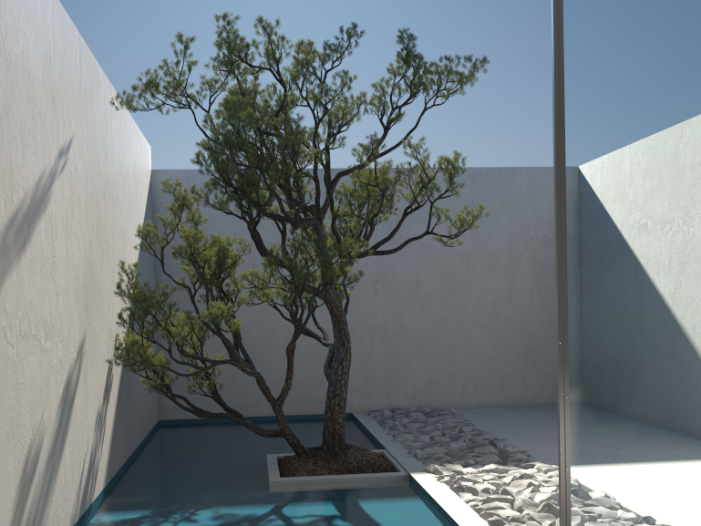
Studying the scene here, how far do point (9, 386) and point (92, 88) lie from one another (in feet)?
9.26

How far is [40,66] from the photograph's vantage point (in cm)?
421

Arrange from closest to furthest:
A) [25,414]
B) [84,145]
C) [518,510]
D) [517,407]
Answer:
1. [25,414]
2. [518,510]
3. [84,145]
4. [517,407]

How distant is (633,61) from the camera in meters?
3.37

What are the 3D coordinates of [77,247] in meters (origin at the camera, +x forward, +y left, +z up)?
(4.92, 1.67, 0.09)

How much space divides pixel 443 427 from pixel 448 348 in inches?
62.1

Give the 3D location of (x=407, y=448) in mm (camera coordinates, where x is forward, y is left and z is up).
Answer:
(6659, -481, -1556)

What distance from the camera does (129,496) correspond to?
5.37 m

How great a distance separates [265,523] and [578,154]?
274 centimetres

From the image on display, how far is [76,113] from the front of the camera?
198 inches

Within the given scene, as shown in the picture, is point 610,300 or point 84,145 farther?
point 84,145

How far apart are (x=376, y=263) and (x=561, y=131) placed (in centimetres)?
588

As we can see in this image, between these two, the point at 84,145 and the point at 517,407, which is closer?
the point at 84,145

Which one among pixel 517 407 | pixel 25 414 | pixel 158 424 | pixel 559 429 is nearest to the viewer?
pixel 559 429

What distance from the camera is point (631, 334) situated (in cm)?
331

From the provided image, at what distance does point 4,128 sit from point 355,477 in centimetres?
339

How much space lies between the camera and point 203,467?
6.32 m

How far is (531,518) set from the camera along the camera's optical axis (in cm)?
432

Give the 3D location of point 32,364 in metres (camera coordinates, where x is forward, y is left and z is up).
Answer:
(3.78, 1.51, -0.48)

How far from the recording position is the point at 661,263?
11.0 ft

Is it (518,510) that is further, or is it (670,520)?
(518,510)

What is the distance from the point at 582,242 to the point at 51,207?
273 cm

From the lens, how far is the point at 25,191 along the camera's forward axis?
380cm
